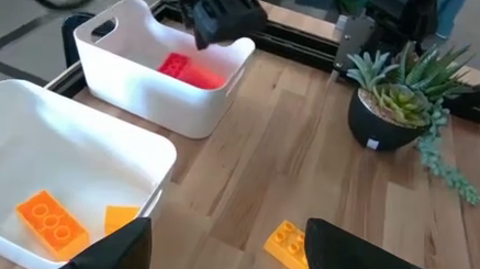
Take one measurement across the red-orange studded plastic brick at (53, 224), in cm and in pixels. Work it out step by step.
True size ≈ 3.3 cm
Endpoints: (38, 239), (67, 212)
Size in the image = √((67 - 38)² + (239 - 212)²) = 40 px
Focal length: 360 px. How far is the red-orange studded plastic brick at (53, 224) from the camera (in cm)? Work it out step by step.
Depth = focal length × true size / size in the image = 360 × 3.3 / 40 = 29.7 cm
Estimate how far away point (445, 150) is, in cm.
49.3
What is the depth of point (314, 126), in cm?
49.0
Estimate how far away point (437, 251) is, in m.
0.38
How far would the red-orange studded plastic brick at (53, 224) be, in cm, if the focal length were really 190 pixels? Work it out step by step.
Depth = focal length × true size / size in the image = 190 × 3.3 / 40 = 15.7 cm
